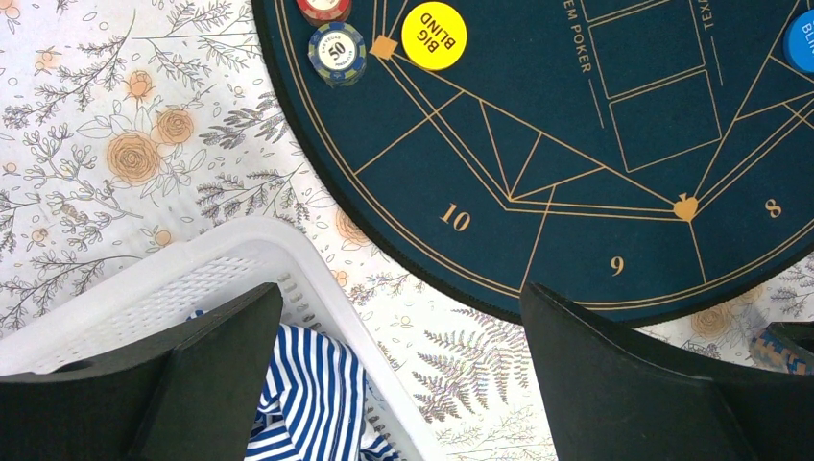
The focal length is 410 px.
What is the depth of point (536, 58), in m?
0.329
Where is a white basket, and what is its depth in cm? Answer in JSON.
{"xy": [52, 340], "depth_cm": 22.8}
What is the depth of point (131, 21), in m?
0.308
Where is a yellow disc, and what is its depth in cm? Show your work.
Pixel: (433, 29)
Edges: (401, 36), (466, 36)
Apparent span = 466 - 401 = 65 px
True span ≈ 5.0 cm
Depth = focal length · true span / apparent span = 410 · 5.0 / 65 = 31.5 cm
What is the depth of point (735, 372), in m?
0.066
